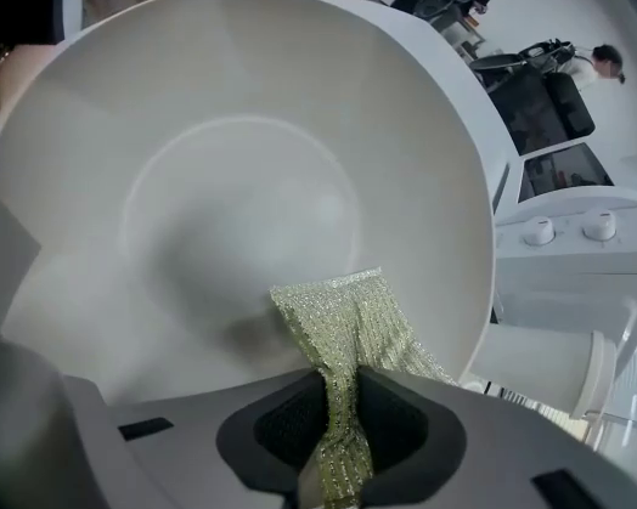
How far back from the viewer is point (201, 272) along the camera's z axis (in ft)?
0.37

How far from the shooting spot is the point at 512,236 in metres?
0.17

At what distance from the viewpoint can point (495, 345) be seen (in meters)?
0.13

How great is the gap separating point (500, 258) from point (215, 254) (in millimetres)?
294

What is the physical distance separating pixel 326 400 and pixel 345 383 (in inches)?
0.61

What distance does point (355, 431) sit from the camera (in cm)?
7.8

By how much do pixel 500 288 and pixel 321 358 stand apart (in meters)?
0.26

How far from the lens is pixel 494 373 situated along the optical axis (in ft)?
0.39

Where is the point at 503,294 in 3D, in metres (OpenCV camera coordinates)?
(0.251, 0.048, 0.173)

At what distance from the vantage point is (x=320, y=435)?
0.242ft

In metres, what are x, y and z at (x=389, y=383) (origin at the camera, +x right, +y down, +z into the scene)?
(0.030, 0.057, 0.066)

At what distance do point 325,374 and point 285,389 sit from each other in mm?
26

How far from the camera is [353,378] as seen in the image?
8.7cm

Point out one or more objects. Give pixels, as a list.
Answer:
- soft mesh scrubber (347, 323)

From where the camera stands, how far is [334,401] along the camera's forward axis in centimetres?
8.3
